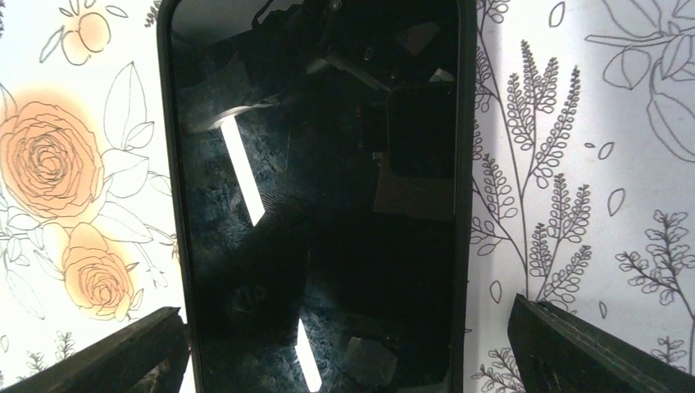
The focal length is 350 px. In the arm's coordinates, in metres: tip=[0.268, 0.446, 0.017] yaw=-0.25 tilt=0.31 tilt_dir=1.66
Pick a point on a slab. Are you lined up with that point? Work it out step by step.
Slab: pixel (320, 205)
Where the gripper would land: (358, 315)
Gap right in the image ≈ -0.010 m
Gap up in the image ≈ 0.031 m
Image right, in the arm's axes = (cos(yaw), sin(yaw)) = (cos(-0.25), sin(-0.25)) = (0.969, -0.247)
Image up, in the arm's axes = (-sin(yaw), cos(yaw)) = (0.247, 0.969)
Move = gap right × image right + gap up × image up = -0.010 × (0.969, -0.247) + 0.031 × (0.247, 0.969) = (-0.002, 0.033) m
New position = tip + move = (0.268, 0.446) + (-0.002, 0.033) = (0.266, 0.479) m
Length of the move = √((-0.002)² + 0.033²) = 0.033 m
Lined up (within 0.02 m)? 0.033 ≥ 0.02, so no
